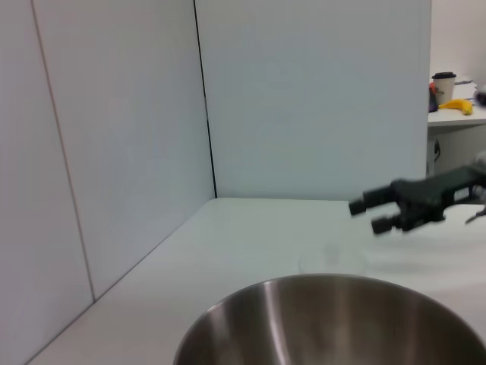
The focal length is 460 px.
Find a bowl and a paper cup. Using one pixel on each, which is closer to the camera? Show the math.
Bowl: pixel (326, 320), depth ≈ 41.3 cm
Paper cup: pixel (443, 86), depth ≈ 181.8 cm
Compare the depths: 41.3 < 181.8
Closer to the camera: bowl
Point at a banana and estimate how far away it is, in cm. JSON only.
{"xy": [456, 106], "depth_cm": 174.9}
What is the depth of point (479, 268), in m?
0.587
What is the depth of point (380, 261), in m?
0.628
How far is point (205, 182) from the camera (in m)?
0.920
